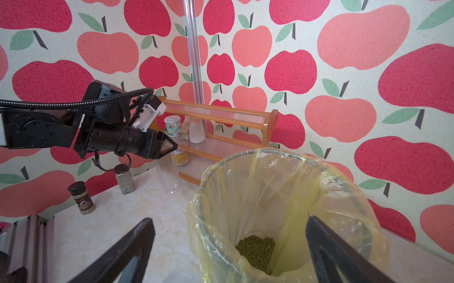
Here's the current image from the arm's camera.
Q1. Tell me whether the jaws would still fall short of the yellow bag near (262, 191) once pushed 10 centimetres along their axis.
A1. Yep.

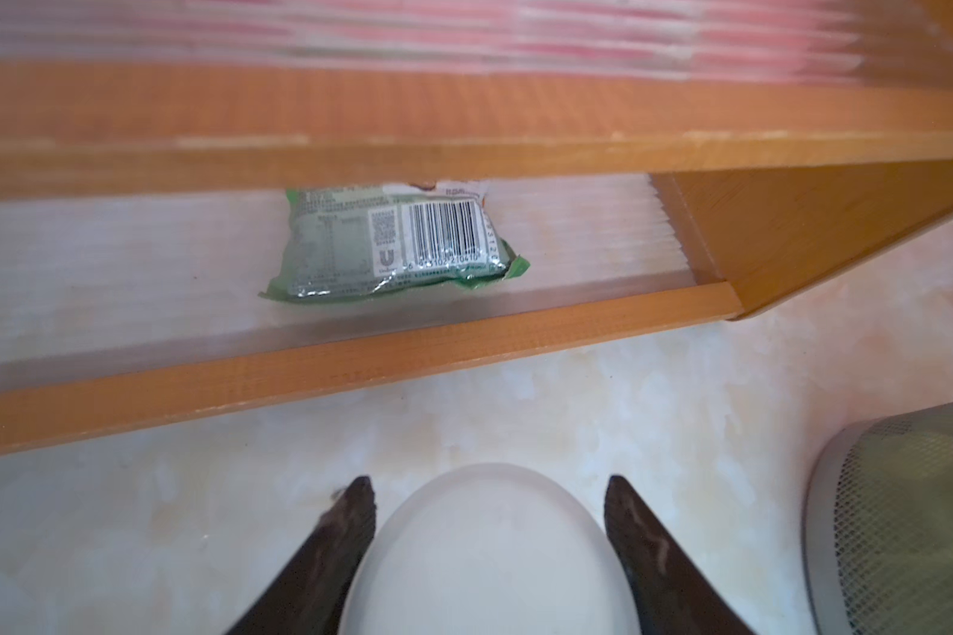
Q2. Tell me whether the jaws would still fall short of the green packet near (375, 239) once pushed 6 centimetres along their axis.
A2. Yep.

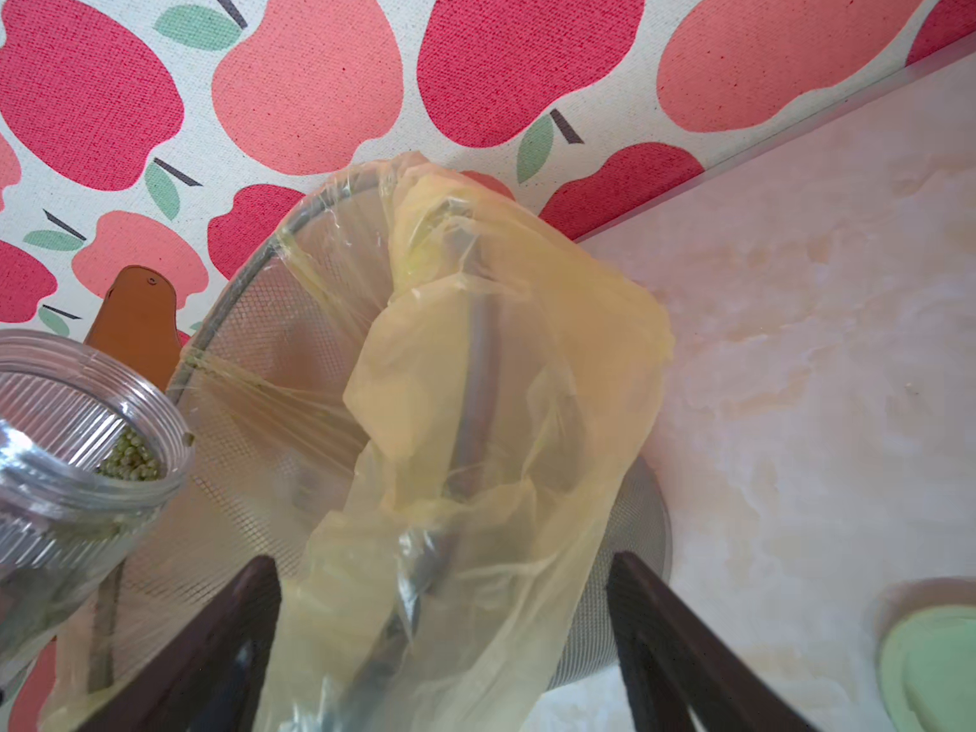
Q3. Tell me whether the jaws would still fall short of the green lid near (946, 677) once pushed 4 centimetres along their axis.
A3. Yep.

